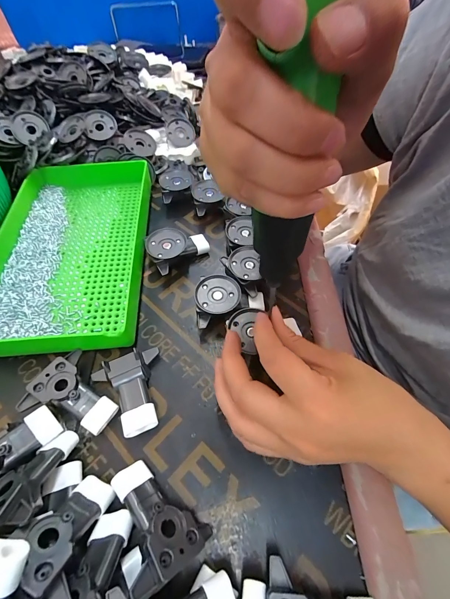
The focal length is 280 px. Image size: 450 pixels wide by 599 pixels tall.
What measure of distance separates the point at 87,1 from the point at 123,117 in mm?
435

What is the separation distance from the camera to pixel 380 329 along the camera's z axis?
11.64 inches

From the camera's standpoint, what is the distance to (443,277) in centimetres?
22.1

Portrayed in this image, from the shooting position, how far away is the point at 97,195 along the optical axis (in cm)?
36.2

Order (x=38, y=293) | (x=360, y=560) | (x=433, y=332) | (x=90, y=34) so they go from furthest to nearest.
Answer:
(x=90, y=34) → (x=38, y=293) → (x=433, y=332) → (x=360, y=560)

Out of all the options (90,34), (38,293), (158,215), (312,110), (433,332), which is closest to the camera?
(312,110)

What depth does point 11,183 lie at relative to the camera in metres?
0.348

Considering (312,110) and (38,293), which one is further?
(38,293)

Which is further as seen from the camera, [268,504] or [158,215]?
[158,215]

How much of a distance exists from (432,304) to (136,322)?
26.6 centimetres

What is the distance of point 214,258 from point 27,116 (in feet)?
1.023

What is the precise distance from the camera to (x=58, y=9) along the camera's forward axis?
0.606 meters

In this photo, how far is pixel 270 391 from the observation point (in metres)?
0.170

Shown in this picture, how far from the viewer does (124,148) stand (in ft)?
1.257

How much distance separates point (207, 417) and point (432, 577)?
1081 millimetres

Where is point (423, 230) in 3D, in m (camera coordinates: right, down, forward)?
(0.164, -0.057, 0.227)

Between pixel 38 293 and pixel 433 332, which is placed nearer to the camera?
pixel 433 332

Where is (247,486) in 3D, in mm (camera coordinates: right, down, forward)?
(16, 135, 198)

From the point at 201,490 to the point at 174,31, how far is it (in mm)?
992

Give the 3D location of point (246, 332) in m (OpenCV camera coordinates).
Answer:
(0.019, 0.028, 0.237)

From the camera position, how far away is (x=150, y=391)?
237 millimetres

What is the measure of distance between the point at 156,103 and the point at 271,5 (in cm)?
44.6

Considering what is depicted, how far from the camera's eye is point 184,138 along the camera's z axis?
0.421 meters
